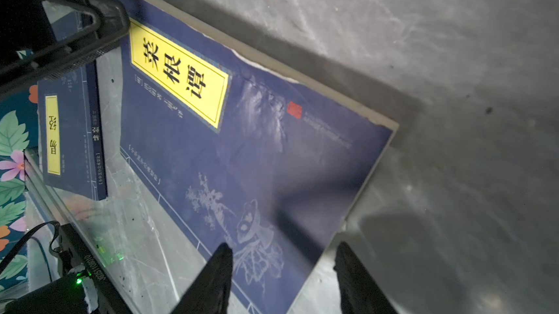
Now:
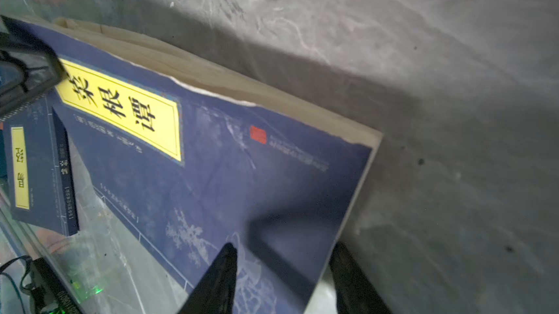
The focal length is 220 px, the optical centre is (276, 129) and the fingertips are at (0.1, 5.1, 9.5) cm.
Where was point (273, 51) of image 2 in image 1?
[325, 3]
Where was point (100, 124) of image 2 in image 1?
[153, 87]
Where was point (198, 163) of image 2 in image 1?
[234, 131]
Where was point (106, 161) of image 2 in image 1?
[144, 123]
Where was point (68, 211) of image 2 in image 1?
[98, 176]
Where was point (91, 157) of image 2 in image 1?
[131, 118]
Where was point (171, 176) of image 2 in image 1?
[203, 142]
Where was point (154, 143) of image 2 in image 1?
[196, 110]
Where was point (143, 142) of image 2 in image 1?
[187, 107]
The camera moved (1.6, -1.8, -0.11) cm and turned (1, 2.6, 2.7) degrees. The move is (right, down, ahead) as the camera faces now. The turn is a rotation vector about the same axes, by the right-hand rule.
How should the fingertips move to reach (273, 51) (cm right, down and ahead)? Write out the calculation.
In image 1: (325, 3)
Lens distortion: small, but non-square pixels can throw off triangulation
Depth ≈ 10.0 cm
Right of the camera ≈ -0.1 cm
Down from the camera ≈ -3.3 cm
Offset = (right, down, depth) - fingertips = (-0.1, -3.3, 10.0) - (0.1, 5.1, 9.5) = (-0.2, -8.4, 0.5) cm
Between the fingers? no
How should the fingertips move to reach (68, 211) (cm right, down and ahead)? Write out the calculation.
In image 1: (98, 176)
Lens distortion: small, but non-square pixels can throw off triangulation
Depth ≈ 22.6 cm
Right of the camera ≈ -21.5 cm
Down from the camera ≈ 7.9 cm
Offset = (right, down, depth) - fingertips = (-21.5, 7.9, 22.6) - (0.1, 5.1, 9.5) = (-21.6, 2.8, 13.1) cm
Between the fingers? no
